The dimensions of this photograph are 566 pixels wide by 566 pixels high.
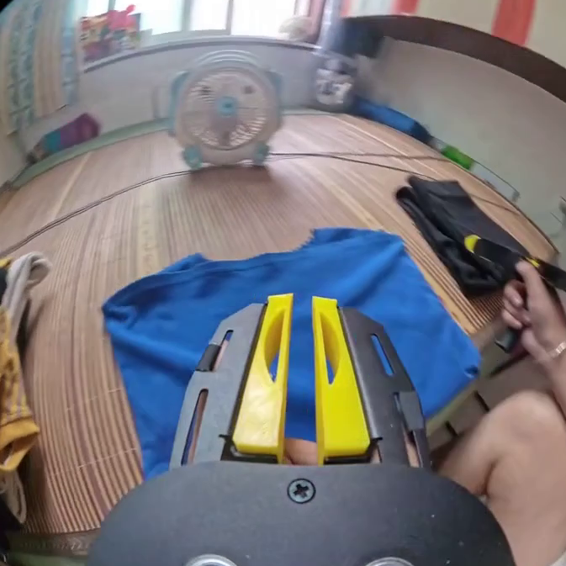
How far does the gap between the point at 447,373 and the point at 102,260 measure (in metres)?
0.643

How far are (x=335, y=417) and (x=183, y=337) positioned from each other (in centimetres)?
28.5

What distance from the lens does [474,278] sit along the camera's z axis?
15.41 inches

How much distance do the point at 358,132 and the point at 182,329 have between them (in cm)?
129.3

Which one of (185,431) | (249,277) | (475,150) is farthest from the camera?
(475,150)

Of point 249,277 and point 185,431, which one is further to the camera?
point 249,277

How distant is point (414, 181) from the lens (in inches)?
22.14

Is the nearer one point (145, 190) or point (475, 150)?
point (145, 190)

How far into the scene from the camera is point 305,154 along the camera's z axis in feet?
2.543

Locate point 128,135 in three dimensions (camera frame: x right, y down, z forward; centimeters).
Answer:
(-88.5, -85.0, 105.3)

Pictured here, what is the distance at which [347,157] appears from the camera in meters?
0.790

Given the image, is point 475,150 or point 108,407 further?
point 475,150

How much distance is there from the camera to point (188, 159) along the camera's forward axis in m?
0.599

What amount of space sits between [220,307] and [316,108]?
176.4 centimetres

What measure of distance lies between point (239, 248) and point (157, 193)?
1.060 feet

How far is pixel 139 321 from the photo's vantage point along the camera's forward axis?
0.307 meters

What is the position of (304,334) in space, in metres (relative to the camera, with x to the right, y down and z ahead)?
(0.028, 0.069, 0.313)

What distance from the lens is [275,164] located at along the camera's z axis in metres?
0.692

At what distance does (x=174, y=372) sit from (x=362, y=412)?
0.264 metres

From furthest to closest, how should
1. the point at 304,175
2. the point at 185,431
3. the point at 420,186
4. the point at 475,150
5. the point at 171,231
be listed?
1. the point at 475,150
2. the point at 304,175
3. the point at 420,186
4. the point at 171,231
5. the point at 185,431

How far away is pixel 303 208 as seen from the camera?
1.733 ft

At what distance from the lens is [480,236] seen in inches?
18.29

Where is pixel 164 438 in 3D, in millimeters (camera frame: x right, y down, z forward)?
(-142, 172, 216)
